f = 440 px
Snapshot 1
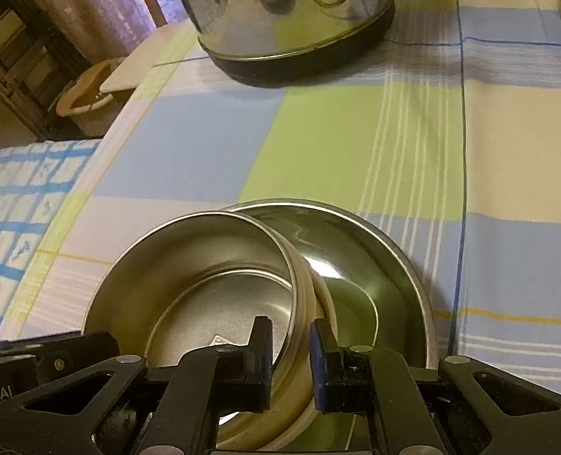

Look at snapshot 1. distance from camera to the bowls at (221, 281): 22 cm
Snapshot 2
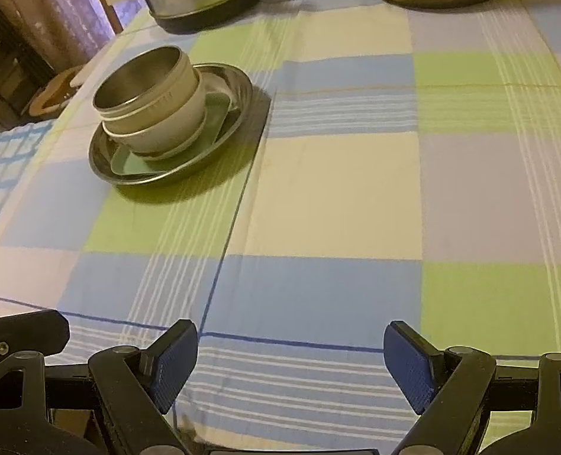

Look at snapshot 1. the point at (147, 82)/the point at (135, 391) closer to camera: the point at (135, 391)
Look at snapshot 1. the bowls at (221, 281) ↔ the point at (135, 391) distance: 14 cm
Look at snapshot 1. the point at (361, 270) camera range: 26 cm
